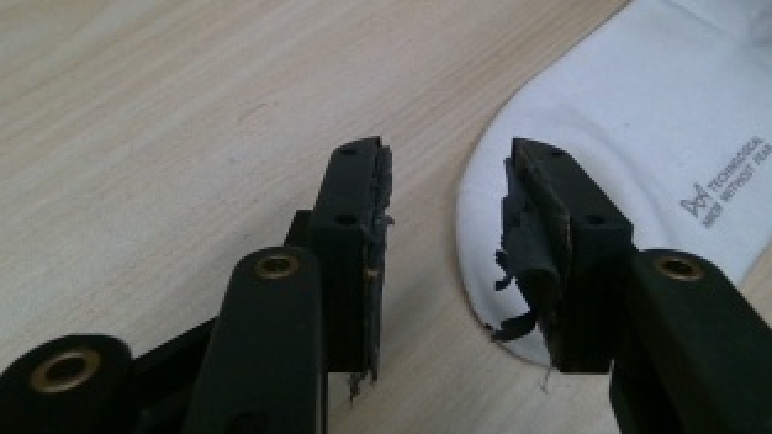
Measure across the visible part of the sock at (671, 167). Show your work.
True size ≈ 8.2 cm
Opposite edges: (560, 57), (758, 253)
Size in the image = √((758 − 560)² + (253 − 57)²) = 279 px
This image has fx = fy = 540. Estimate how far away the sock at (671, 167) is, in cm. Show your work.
Depth = focal length × true size / size in the image = 540 × 8.2 / 279 = 15.9 cm
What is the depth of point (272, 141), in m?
0.145
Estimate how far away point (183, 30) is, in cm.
15.8
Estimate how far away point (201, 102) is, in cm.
14.7
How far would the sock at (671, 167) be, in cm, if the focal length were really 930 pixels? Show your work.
Depth = focal length × true size / size in the image = 930 × 8.2 / 279 = 27.3 cm
